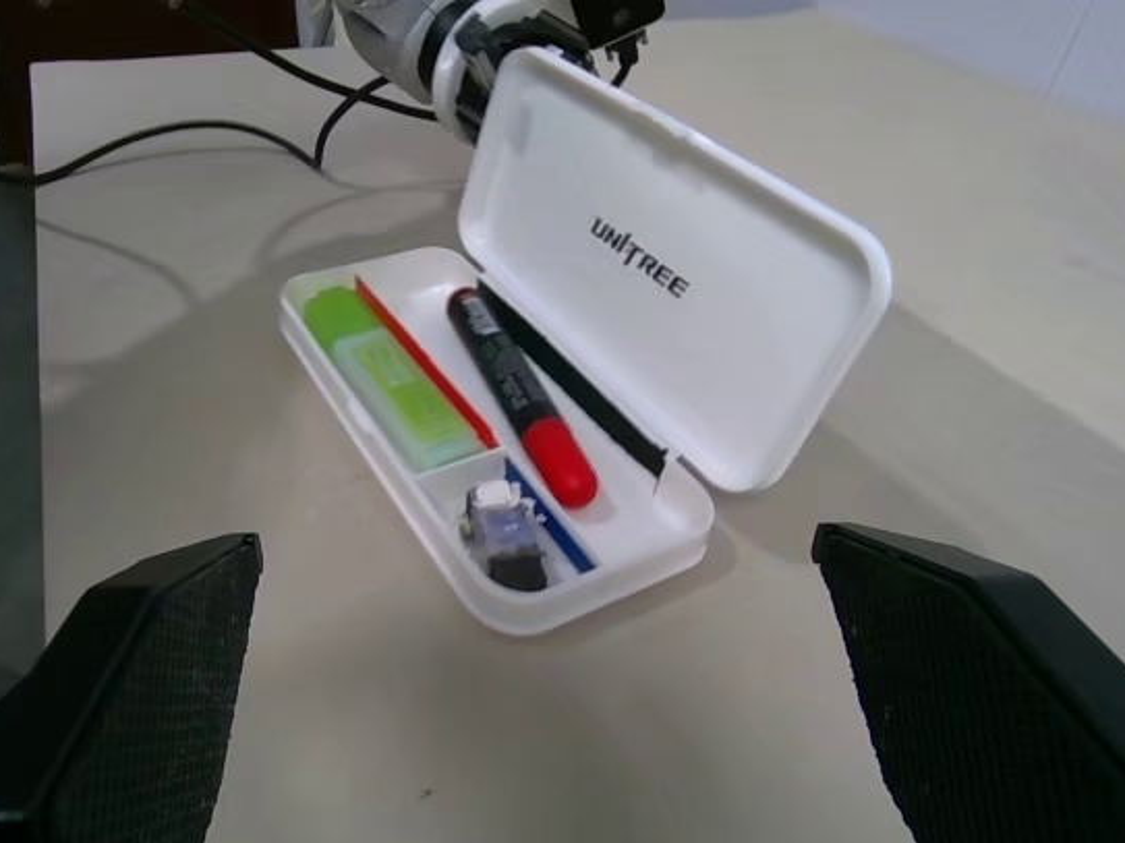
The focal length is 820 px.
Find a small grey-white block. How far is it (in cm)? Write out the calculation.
Location: (508, 529)
Endpoints: (469, 549), (536, 528)
Apparent span = √((536 − 469)² + (549 − 528)²) = 70 px
Real span ≈ 2.3 cm
Distance from the camera = focal length × real span / apparent span = 820 × 2.3 / 70 = 26.9 cm
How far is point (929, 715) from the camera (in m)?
0.08
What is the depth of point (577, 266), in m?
0.34
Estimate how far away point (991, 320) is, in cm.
40.0
